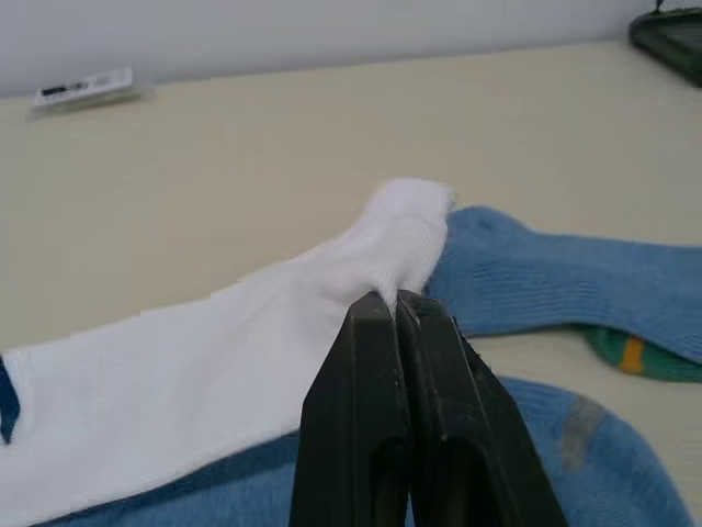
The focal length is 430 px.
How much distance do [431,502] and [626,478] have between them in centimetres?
12.0

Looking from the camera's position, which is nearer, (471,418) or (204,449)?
(471,418)

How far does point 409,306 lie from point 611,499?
0.114 metres

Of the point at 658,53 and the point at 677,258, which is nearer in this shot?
the point at 677,258

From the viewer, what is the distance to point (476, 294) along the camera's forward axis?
0.201 metres

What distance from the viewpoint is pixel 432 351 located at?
0.070m

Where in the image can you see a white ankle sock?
(219, 372)

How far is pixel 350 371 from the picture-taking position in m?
0.067

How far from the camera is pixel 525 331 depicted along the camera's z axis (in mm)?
195

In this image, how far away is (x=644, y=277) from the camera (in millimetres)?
208

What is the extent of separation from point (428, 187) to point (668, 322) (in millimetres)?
132

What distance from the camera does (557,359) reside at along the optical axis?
184 mm

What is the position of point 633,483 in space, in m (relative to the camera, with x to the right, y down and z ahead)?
(0.093, 0.073, 0.140)

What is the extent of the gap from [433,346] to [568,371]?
0.137 m

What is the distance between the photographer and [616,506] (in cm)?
13.7

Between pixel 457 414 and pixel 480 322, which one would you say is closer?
pixel 457 414

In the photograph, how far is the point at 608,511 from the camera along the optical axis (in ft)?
0.444

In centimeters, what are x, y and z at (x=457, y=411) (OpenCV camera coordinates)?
(1.5, 2.1, 6.0)
